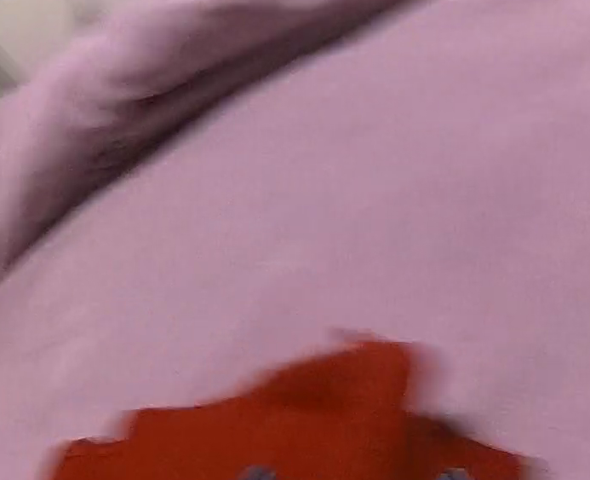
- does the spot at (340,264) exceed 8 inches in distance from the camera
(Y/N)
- Y.
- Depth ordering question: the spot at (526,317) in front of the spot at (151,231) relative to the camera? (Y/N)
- Y.
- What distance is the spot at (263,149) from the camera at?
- 22.8 inches.
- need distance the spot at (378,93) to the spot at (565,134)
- 8.3 inches.
